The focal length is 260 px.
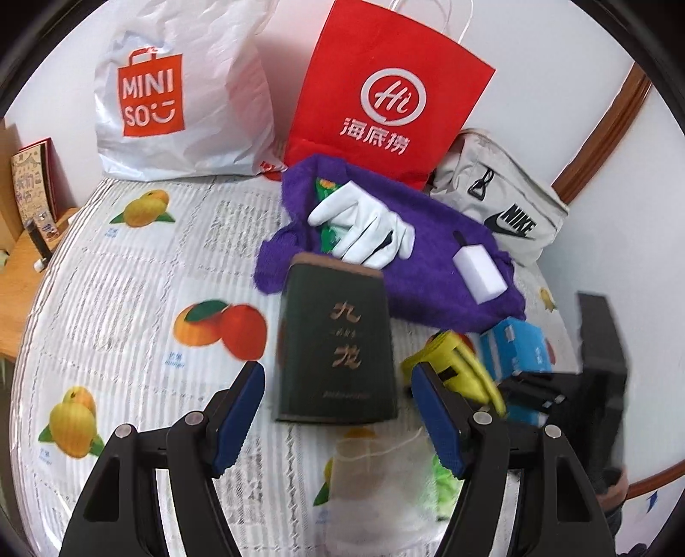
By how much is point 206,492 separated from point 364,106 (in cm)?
37.4

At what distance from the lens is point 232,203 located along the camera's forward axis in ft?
0.911

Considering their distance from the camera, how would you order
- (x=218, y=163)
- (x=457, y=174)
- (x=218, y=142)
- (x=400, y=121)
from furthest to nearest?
(x=457, y=174) → (x=400, y=121) → (x=218, y=163) → (x=218, y=142)

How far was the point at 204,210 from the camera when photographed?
0.261 metres

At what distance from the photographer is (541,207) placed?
1.267 ft

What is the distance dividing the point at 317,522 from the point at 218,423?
153 millimetres

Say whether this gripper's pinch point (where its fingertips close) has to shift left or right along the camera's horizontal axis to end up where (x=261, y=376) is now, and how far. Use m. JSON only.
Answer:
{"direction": "left", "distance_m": 0.034}

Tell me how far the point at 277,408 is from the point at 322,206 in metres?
0.194

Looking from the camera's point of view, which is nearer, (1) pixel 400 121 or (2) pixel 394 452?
(2) pixel 394 452

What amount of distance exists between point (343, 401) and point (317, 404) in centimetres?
1.6

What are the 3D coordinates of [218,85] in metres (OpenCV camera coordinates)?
(-0.109, -0.194, 0.164)

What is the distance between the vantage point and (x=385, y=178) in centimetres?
35.5

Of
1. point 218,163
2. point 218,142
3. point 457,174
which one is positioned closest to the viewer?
point 218,142

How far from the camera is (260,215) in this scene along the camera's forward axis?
285 millimetres

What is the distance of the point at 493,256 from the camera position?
0.376m

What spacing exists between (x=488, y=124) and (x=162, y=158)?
0.575m

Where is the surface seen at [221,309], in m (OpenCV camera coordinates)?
(-0.102, 0.010, 0.214)

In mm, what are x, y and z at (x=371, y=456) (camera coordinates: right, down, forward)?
(28, 133, 191)

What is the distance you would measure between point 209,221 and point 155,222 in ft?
0.213

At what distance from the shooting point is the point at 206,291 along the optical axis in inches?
8.53

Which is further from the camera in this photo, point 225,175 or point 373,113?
point 225,175

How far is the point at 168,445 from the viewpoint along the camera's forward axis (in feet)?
0.187

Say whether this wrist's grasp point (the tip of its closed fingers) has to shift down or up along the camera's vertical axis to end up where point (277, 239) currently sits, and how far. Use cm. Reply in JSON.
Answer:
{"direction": "up", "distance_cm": 8.7}

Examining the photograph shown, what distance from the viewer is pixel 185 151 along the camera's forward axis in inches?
8.57

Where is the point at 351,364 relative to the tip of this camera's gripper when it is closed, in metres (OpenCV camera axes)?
(0.009, 0.007, 0.032)

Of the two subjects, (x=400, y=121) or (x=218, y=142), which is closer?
(x=218, y=142)

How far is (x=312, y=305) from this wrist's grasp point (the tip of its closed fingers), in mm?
56
